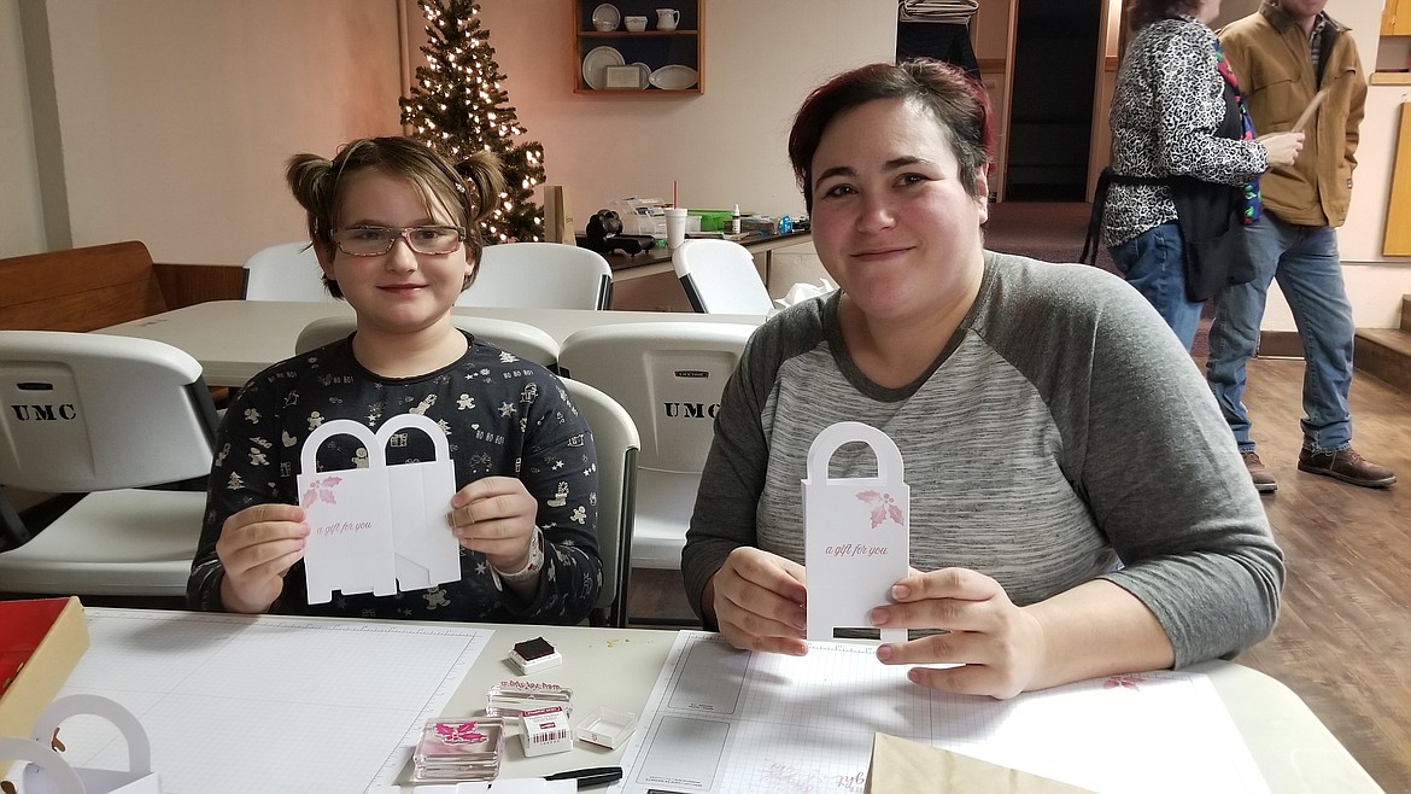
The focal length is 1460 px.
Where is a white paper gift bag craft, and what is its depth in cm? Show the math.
Position in the image: (854, 532)
Endpoints: (848, 626), (860, 422)
Span in the image = √((860 - 848)² + (626 - 422)²) = 204 px
Real span ≈ 15.8 cm
Distance = focal length · real span / span in the image = 1460 · 15.8 / 204 = 113.1 cm
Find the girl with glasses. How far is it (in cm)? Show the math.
Position in the image: (391, 374)
Endpoints: (374, 141), (429, 617)
Span in the image = √((429 - 374)² + (617 - 141)²) = 479 px
Real span ≈ 48.6 cm
Distance = focal length · real span / span in the image = 1460 · 48.6 / 479 = 148.1 cm
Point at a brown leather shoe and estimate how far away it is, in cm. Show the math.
Position in the image: (1345, 468)
Endpoints: (1298, 456), (1395, 479)
Span in the image = √((1395 - 1298)² + (479 - 456)²) = 100 px
Real span ≈ 22.7 cm
Distance = focal length · real span / span in the image = 1460 · 22.7 / 100 = 331.4 cm
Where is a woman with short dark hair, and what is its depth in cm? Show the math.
Position in the image: (976, 422)
Endpoints: (789, 140), (1151, 666)
Span in the image = √((1151 - 789)² + (666 - 140)²) = 639 px
Real span ≈ 56.7 cm
Distance = focal length · real span / span in the image = 1460 · 56.7 / 639 = 129.5 cm
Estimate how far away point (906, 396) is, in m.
1.329
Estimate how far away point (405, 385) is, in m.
1.504
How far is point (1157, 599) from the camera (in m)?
1.184
